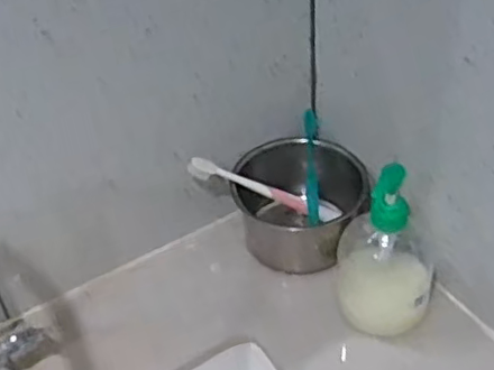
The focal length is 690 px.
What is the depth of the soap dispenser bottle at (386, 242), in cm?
62.0
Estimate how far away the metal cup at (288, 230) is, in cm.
72.5
